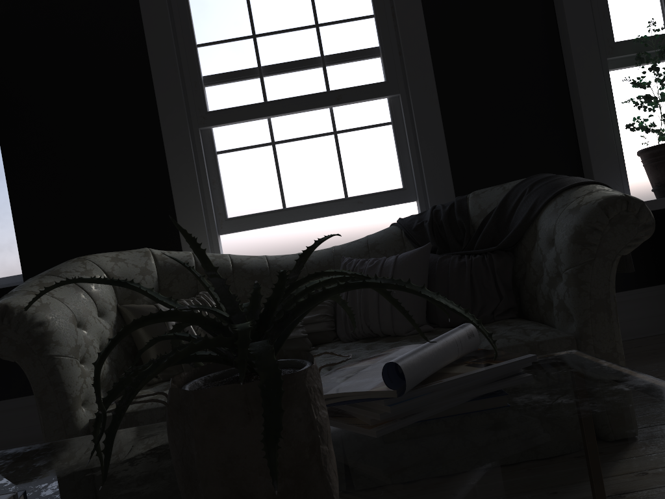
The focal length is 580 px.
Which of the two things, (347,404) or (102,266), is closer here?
(347,404)

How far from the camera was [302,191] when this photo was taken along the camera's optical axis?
392 cm

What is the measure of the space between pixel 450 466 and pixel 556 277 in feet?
6.19

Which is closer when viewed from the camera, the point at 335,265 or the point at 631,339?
the point at 335,265

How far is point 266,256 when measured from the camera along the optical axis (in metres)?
3.41

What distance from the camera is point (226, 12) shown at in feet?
12.7

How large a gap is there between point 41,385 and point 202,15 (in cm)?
267

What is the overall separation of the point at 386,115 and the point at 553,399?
3.16 meters

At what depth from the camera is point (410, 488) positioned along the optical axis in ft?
2.44

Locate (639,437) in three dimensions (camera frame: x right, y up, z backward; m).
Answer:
(0.42, -0.24, -0.78)

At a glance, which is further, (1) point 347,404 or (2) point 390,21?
(2) point 390,21

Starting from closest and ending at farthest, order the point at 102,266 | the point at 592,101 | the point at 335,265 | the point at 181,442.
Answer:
the point at 181,442 < the point at 102,266 < the point at 335,265 < the point at 592,101

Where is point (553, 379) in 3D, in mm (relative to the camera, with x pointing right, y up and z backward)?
(441, -235, -1148)

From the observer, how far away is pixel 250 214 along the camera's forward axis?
153 inches

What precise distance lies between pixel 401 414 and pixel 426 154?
3074 millimetres

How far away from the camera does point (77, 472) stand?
1.07m

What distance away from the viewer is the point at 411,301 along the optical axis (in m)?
2.84

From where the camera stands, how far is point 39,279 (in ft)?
8.74

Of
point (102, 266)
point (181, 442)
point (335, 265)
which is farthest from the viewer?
point (335, 265)

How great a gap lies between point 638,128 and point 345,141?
190cm

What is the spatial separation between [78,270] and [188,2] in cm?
206

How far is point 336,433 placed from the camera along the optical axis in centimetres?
104

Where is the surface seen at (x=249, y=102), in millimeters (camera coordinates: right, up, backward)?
(-555, 1059, -3862)
